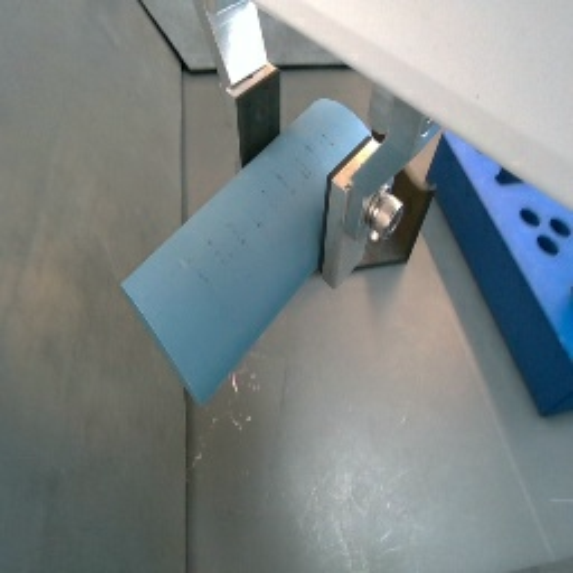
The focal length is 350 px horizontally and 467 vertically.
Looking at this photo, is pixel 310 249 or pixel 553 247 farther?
pixel 553 247

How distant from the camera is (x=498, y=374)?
0.30 metres

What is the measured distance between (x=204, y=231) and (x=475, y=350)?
0.29 m

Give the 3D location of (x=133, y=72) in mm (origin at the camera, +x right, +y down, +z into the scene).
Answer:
(-168, -184, 397)

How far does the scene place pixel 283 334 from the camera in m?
0.31

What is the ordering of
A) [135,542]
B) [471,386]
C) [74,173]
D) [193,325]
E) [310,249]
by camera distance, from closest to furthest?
[193,325] → [310,249] → [135,542] → [74,173] → [471,386]

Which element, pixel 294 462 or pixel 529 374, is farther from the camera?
pixel 529 374

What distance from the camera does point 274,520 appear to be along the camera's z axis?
0.802 ft

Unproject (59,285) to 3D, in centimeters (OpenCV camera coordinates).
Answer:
(-14.7, 0.0, 23.1)

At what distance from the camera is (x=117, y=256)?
0.906ft

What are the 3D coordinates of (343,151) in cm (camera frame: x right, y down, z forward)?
(2.4, -3.9, 13.3)

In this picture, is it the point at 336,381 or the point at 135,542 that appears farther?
the point at 336,381

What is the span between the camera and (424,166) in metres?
0.43

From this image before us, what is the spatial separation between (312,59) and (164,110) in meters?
0.23

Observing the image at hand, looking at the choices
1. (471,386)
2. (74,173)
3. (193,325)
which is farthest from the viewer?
(471,386)

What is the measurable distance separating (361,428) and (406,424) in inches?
1.46

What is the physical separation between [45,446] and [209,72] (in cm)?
43.3

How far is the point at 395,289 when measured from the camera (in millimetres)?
341

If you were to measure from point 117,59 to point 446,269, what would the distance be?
1.292 ft

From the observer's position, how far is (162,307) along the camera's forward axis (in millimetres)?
105

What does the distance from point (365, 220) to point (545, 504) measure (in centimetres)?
26.1

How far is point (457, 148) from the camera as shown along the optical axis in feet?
1.20

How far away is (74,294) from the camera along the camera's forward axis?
9.31 inches
